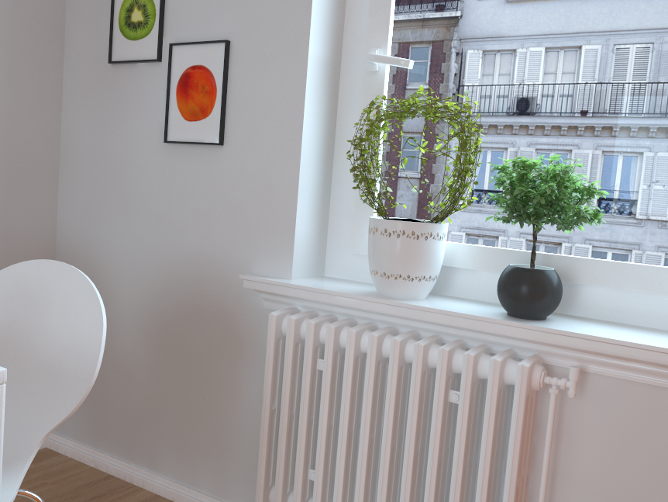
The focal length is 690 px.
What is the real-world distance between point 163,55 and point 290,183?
0.68 meters

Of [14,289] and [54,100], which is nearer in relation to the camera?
[14,289]

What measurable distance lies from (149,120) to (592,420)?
164 centimetres

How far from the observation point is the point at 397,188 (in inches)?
79.9

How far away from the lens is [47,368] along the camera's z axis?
1.49 meters

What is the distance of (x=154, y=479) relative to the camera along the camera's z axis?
2351 millimetres

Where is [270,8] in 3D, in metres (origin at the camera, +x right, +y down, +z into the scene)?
(-0.19, -0.72, 2.04)

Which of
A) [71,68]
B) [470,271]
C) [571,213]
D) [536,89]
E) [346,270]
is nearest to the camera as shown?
[571,213]

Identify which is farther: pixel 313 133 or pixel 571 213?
pixel 313 133

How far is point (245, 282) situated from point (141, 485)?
0.88 meters

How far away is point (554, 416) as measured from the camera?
62.3 inches

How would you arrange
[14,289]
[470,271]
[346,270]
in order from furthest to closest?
1. [346,270]
2. [470,271]
3. [14,289]

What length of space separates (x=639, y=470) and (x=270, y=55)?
1469mm

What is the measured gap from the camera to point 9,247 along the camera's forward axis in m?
2.43

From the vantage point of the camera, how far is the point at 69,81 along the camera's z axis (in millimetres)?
2523

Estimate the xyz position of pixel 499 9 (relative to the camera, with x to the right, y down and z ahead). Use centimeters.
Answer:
(44, -65, 186)

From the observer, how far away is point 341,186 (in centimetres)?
215

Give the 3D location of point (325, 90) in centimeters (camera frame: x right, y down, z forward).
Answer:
(-3, -48, 207)

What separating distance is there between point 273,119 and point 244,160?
6.3 inches

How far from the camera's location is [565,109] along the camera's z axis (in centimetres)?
178

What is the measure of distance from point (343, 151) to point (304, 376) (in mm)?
715

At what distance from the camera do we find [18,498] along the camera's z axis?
222 cm
